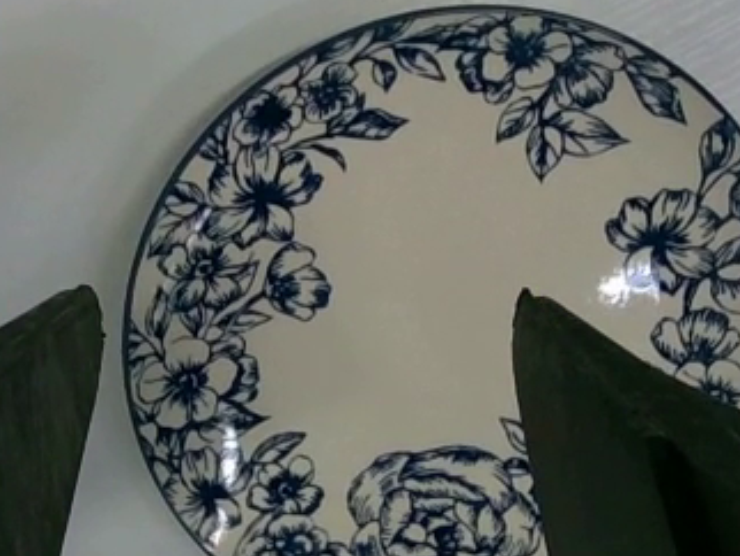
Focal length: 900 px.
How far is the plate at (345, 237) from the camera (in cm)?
28.4
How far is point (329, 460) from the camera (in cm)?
30.5
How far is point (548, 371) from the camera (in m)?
0.127
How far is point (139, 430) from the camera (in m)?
0.281
